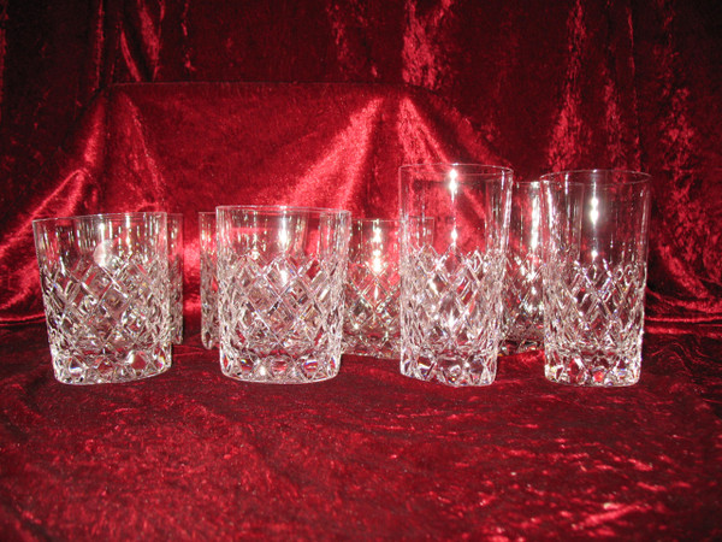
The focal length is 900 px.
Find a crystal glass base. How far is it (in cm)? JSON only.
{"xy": [110, 365], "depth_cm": 55.0}
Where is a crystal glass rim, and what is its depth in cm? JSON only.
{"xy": [102, 217], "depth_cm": 54.7}
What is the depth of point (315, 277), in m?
0.545
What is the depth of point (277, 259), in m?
0.546
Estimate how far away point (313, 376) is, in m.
0.549
